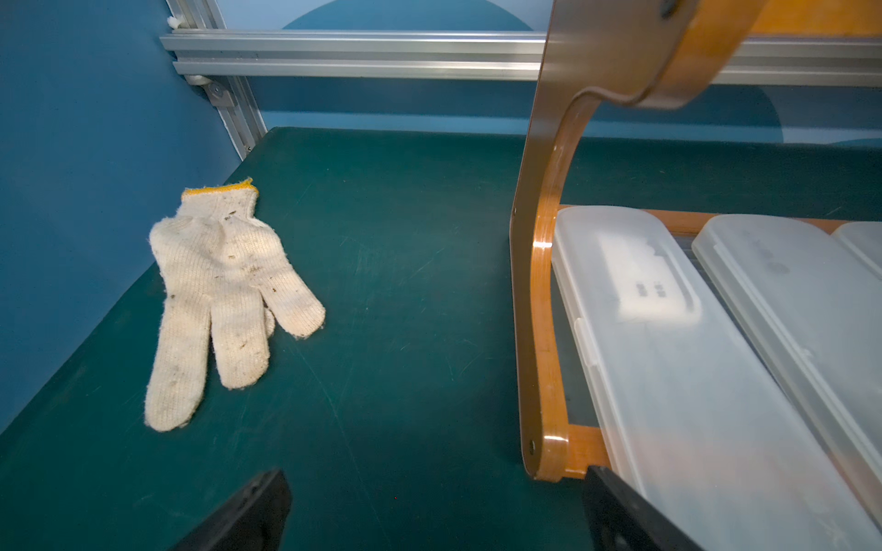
**Tell me the end-effector-frame translation to the white glove at (224, 268).**
0.148 m to the left, 0.007 m up and 0.141 m forward, relative to the hand.

